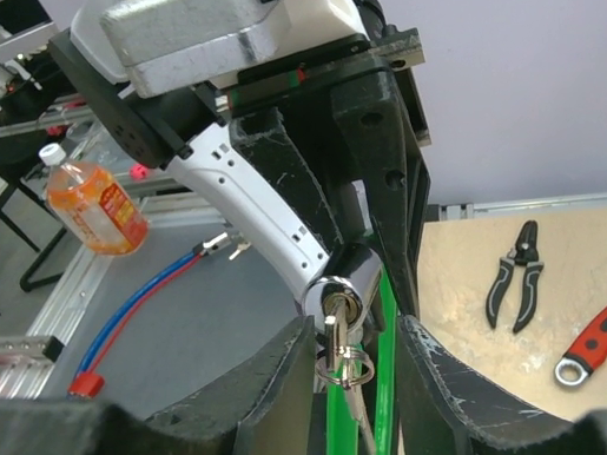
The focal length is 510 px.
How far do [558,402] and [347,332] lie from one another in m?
0.44

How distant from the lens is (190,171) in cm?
47.2

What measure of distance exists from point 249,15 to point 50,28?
1.00 metres

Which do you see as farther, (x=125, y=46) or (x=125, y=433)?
(x=125, y=46)

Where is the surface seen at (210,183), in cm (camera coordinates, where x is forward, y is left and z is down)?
(47.5, 8.2, -4.0)

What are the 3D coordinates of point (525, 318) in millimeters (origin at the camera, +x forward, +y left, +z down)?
(569, -258, 106)

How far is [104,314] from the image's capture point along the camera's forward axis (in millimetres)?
806

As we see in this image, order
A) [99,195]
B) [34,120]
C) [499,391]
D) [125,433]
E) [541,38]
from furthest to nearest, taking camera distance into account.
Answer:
[34,120] → [99,195] → [541,38] → [499,391] → [125,433]

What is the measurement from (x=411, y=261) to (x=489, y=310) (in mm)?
396

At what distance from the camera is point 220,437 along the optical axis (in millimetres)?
47

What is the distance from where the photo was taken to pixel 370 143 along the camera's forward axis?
18.9 cm

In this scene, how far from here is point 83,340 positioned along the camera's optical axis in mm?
780

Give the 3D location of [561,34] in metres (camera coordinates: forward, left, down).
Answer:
(0.579, -0.306, -0.229)

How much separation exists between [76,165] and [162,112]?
1.347ft

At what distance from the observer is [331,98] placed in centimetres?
18.1

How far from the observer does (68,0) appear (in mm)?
830

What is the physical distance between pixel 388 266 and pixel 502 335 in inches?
16.27

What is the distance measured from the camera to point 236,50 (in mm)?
137

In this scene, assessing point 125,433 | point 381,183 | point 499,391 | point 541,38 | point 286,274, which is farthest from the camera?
point 541,38

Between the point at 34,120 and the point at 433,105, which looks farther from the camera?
the point at 34,120

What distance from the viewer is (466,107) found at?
67.3cm

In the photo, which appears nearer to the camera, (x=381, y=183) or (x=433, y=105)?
(x=381, y=183)

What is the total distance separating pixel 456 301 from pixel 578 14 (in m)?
0.37
